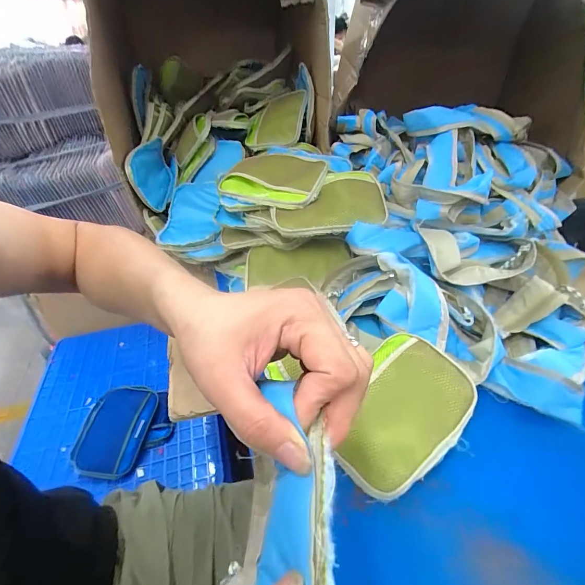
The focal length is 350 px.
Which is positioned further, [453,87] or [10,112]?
[453,87]

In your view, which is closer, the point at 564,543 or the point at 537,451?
the point at 564,543

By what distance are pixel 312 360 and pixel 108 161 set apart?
3.002ft

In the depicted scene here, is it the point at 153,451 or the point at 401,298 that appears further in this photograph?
the point at 153,451

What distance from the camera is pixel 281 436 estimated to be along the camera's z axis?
0.591ft

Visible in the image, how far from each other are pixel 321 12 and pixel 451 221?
46.5 cm

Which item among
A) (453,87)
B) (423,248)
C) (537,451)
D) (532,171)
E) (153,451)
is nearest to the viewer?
(537,451)

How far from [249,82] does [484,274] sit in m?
0.732

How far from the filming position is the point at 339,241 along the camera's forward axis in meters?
0.633

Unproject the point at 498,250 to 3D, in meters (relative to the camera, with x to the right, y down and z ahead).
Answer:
(0.333, -0.070, 0.580)

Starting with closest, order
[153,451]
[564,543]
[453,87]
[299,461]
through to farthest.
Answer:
[299,461] → [564,543] → [153,451] → [453,87]

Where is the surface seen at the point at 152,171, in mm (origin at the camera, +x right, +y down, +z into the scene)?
(-335, -291, 791)

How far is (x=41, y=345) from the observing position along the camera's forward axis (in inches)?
54.05

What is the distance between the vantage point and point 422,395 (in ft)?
1.443

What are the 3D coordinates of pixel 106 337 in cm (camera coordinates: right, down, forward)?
(-56.6, 13.2, 103.8)

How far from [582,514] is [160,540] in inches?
17.32

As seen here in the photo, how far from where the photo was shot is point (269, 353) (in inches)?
7.77

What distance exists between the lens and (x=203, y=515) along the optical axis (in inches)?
16.86

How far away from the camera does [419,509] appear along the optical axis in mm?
390

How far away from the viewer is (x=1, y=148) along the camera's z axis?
3.028 ft

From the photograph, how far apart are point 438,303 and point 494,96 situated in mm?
939

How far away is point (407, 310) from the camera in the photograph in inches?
19.98

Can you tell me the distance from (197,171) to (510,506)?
791 millimetres
